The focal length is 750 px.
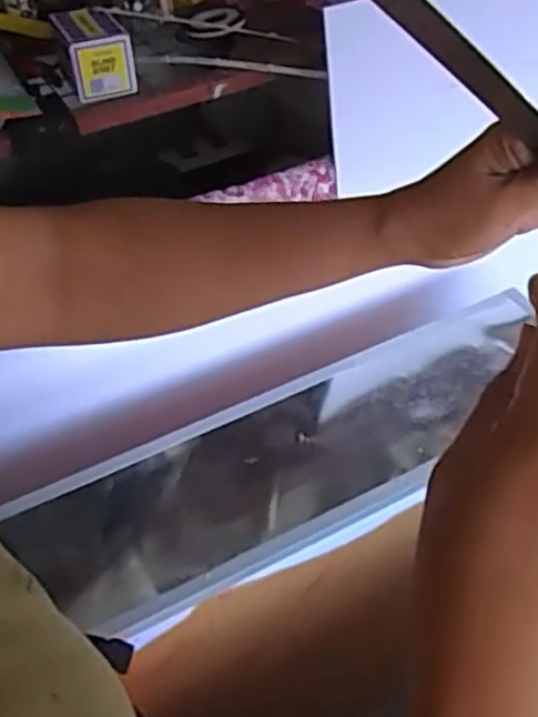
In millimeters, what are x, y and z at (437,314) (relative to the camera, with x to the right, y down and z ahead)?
(257, -68, 1135)

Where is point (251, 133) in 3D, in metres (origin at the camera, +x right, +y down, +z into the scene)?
(-0.035, -0.436, 1.406)

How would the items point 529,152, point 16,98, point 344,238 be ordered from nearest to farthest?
point 529,152, point 344,238, point 16,98

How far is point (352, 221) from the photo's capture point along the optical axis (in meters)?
0.462

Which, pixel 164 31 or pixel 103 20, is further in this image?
pixel 164 31

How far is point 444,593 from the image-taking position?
247mm

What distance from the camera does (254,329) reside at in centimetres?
115.3

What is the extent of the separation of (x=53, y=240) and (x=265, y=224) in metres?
0.130

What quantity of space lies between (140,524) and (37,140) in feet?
3.646

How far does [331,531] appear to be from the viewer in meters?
0.911

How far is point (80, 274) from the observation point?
1.488ft

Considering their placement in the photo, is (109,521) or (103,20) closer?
(103,20)

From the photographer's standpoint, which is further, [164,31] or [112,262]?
[164,31]

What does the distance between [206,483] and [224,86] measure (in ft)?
3.538

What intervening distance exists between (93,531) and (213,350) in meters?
0.830

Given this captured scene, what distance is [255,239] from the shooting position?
18.45 inches

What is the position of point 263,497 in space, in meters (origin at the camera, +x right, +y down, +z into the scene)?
(-0.013, 0.318, 1.800)

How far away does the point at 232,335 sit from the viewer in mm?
1156

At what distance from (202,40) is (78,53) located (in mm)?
230

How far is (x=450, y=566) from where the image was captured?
24.5cm

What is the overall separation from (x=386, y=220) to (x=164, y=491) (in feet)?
4.540

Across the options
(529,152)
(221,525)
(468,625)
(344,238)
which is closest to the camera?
(468,625)

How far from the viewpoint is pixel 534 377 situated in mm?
253
